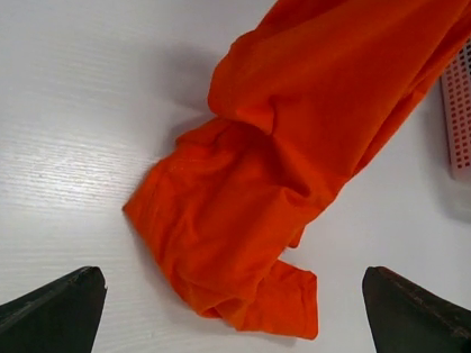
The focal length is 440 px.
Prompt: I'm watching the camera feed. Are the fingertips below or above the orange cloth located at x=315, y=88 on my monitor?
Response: below

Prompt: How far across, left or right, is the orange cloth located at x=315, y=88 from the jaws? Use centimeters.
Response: right 5.6

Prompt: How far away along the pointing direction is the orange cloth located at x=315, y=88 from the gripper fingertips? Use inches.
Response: 8.1

